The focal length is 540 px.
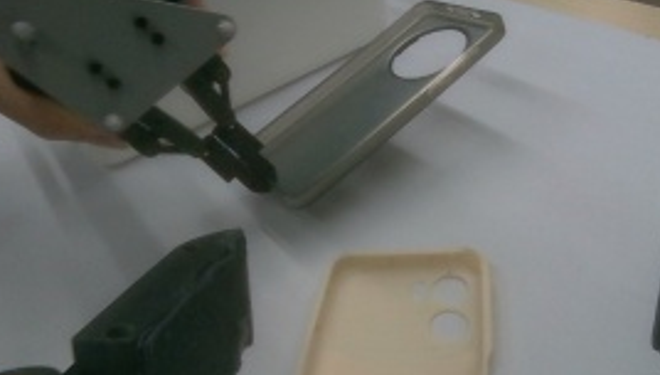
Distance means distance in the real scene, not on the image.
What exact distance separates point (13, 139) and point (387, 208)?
334mm

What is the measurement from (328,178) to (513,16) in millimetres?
275

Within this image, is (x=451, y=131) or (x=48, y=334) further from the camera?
(x=451, y=131)

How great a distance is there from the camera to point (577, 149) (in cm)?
31.2

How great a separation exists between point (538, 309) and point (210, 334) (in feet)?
0.63

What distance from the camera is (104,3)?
0.608 ft

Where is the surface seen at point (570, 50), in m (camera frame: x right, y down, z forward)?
(0.187, -0.107, 0.402)

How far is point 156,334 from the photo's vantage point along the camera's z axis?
0.220 ft

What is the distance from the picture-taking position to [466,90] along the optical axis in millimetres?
390

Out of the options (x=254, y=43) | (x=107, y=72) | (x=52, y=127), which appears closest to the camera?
(x=107, y=72)

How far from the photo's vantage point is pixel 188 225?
0.34 m

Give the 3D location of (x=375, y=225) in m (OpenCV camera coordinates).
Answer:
(0.026, 0.022, 0.301)

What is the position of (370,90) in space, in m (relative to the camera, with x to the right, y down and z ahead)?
(0.027, -0.061, 0.342)

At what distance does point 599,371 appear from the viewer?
0.20 m

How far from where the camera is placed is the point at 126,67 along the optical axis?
196 millimetres

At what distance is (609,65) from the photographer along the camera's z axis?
14.76 inches

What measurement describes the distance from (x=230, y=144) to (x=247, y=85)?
5.62 inches

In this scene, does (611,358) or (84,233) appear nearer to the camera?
(611,358)

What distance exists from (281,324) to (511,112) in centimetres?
21.0

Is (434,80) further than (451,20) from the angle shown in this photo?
No

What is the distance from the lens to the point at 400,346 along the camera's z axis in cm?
23.6

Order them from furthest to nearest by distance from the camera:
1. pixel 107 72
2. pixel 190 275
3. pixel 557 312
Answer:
pixel 557 312 → pixel 107 72 → pixel 190 275

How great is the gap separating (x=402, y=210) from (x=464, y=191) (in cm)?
3.8
